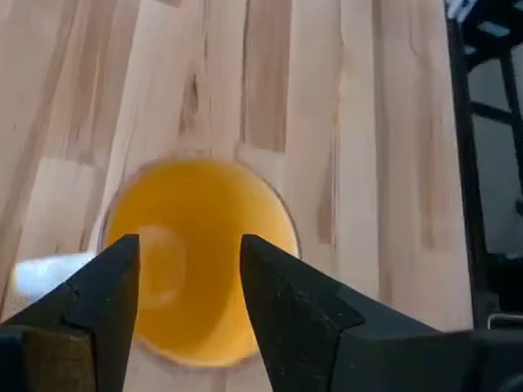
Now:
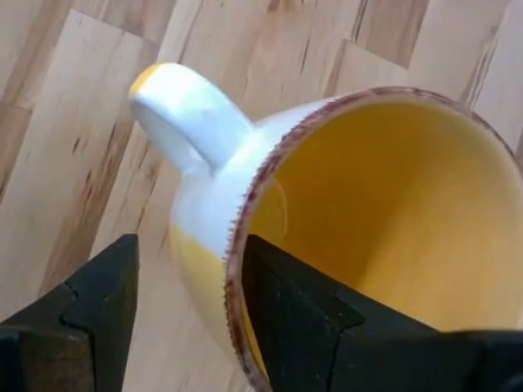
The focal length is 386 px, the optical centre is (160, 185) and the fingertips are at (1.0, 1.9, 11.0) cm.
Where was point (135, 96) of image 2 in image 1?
[94, 208]
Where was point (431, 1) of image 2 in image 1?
[288, 108]
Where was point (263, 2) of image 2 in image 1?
[174, 130]
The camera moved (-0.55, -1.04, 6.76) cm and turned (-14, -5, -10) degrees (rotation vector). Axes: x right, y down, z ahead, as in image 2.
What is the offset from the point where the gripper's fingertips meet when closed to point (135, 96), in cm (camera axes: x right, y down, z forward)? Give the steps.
In image 1: (94, 208)
Lens distortion: small
With the camera's turn undone = (94, 208) rotated by (14, 5, 10) degrees = (133, 104)
Parallax in y = 104 − 96 = 8 px, too small to triangulate
Depth by eye ≈ 10.5 cm
Right of the camera = (x − centre x) × depth ÷ focal length = (135 − 160) × 10.5 ÷ 386 = -0.7 cm
Down from the camera = (y − centre y) × depth ÷ focal length = (96 − 185) × 10.5 ÷ 386 = -2.4 cm
Offset = (right, down, depth) − fingertips = (-0.7, -2.4, 10.5) − (1.0, 1.9, 11.0) = (-1.7, -4.3, -0.5) cm
Between the fingers? no
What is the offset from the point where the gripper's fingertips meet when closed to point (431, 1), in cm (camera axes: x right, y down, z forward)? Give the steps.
In image 1: (288, 108)
Lens distortion: small
With the camera's turn undone = (288, 108) rotated by (14, 5, 10) degrees = (360, 29)
Parallax in x = 360 − 431 = -71 px
Pixels from centre = 360 − 160 = 200 px
Depth = (focal length × move right − pixels from centre × move ahead) ÷ parallax = (386 × (-0.55) − 200 × 6.76) ÷ (-71) = (-212.3 − 1352) ÷ (-71) = -1564.3 ÷ (-71) = 22.0 cm
Right of the camera ≈ 15.7 cm
Down from the camera ≈ -10.7 cm
Offset = (right, down, depth) − fingertips = (15.7, -10.7, 22.0) − (1.0, 1.9, 11.0) = (14.7, -12.6, 11.0) cm
Between the fingers? no
